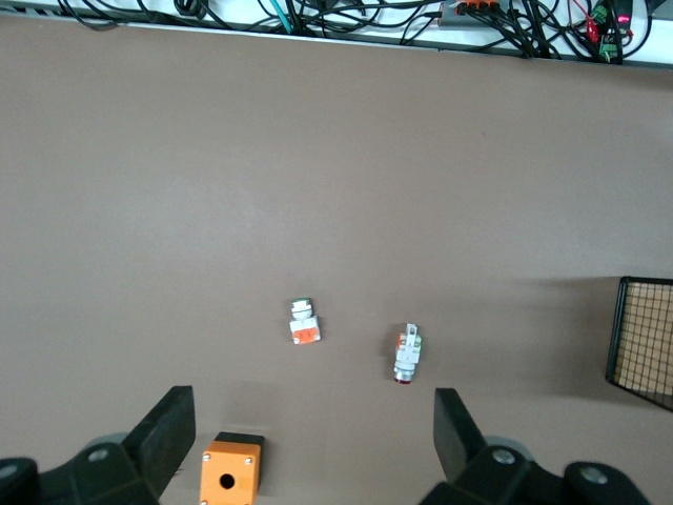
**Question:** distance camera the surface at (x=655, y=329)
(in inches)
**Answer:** roughly 20.9 inches

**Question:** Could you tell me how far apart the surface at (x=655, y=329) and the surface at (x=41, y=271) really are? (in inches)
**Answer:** roughly 34.6 inches

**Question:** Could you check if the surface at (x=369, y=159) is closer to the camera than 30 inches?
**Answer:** yes

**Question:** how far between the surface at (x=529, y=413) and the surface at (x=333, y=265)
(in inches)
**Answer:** roughly 14.3 inches

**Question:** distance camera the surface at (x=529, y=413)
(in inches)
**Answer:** roughly 23.6 inches

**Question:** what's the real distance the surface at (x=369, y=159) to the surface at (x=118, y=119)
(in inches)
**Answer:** roughly 15.2 inches

